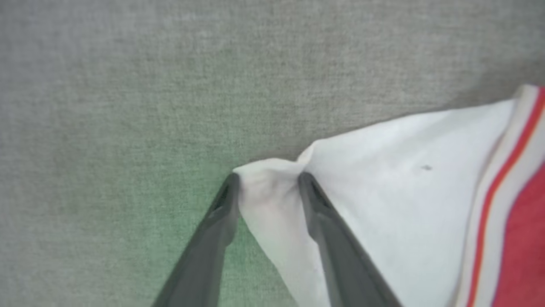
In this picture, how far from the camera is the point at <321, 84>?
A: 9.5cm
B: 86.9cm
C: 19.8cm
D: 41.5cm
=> A: 9.5cm
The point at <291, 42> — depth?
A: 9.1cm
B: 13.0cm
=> A: 9.1cm
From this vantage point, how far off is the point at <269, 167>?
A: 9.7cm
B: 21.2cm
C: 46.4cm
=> A: 9.7cm
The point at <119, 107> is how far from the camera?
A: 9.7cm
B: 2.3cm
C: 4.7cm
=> A: 9.7cm
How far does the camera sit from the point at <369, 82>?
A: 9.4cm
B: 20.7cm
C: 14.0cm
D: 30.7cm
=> A: 9.4cm
